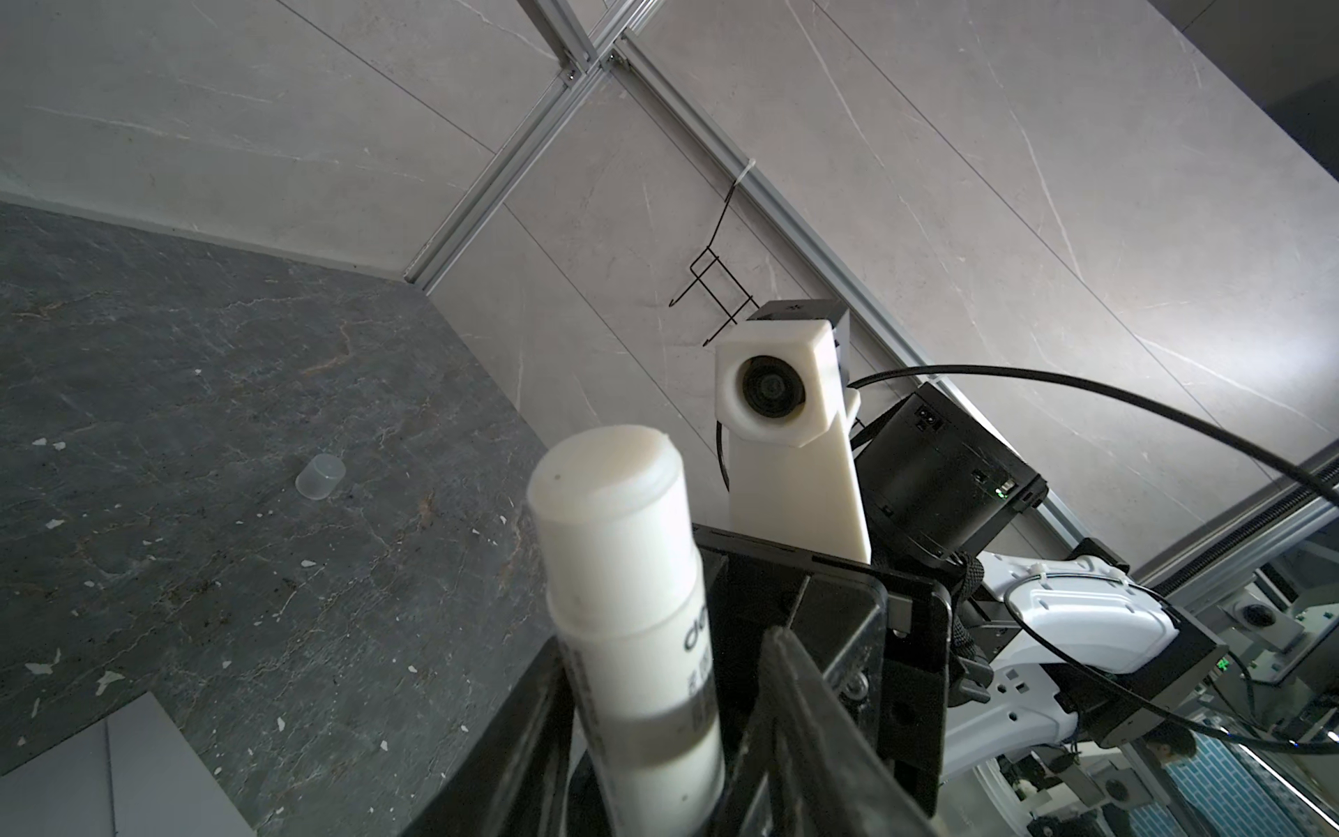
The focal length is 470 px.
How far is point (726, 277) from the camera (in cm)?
69.8
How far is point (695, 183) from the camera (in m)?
0.696
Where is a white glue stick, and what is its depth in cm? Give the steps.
Position in the image: (648, 742)
Edge pixels: (563, 647), (706, 620)
Apparent span = √((706 - 563)² + (647 - 620)²) = 146 px
True span ≈ 2.2 cm
Distance = focal length · true span / apparent span = 470 · 2.2 / 146 = 7.1 cm
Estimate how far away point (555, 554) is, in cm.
6.5
